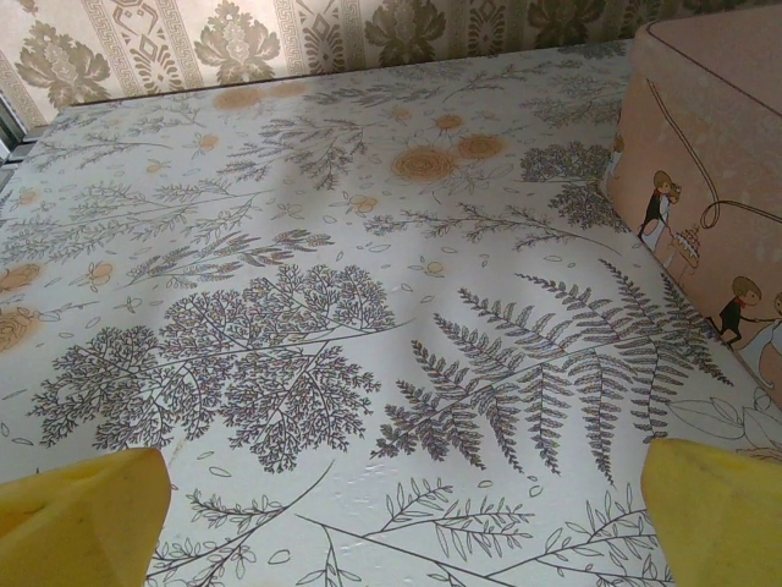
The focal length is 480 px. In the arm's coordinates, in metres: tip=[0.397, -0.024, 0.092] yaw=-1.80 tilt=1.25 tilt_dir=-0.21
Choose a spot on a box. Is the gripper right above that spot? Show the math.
Box: at (709, 184)
Where the gripper would land: (419, 578)
Offset right in the picture ≈ 0.123 m
Offset up in the picture ≈ 0.123 m
Picture right, in the arm's axes = (cos(yaw), sin(yaw)) = (cos(-1.80), sin(-1.80)) = (-0.227, -0.974)
Picture up, in the arm's axes = (-sin(yaw), cos(yaw)) = (0.974, -0.227)
Move = offset right × picture right + offset up × picture up = 0.123 × (-0.227, -0.974) + 0.123 × (0.974, -0.227) = (0.092, -0.148) m
Target = tip + move = (0.397, -0.024) + (0.092, -0.148) = (0.489, -0.172) m
Distance to move = √(0.092² + (-0.148)²) = 0.174 m
Lined up (within 0.02 m)? 0.174 ≥ 0.02, so no
